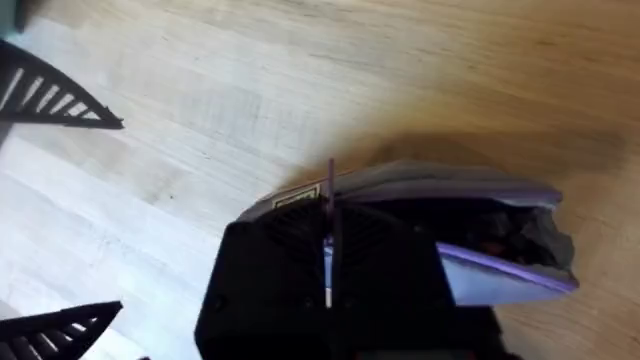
**Question:** How far back from the lens is the surface at (606, 221), in cm?
**Answer:** 24.8 cm

**Question:** Determine the additional camera distance of the surface at (227, 203) over the surface at (486, 162). (Unit: cm)
**Answer:** 6.7 cm

**Question:** Give the depth of the surface at (76, 27) relative to the camera. (Unit: cm)
**Answer:** 39.4 cm

**Question:** Please tell me the depth of the surface at (91, 182) as seen from the camera. (Unit: cm)
**Answer:** 38.7 cm

**Question:** What's the difference between how far the surface at (49, 146) is and how far the surface at (569, 153) is from the camera, in cm?
**Answer:** 15.2 cm

**Question:** Tell me how far it is between the surface at (227, 203) and the surface at (76, 27). (Unit: cm)
**Answer:** 26.3 cm

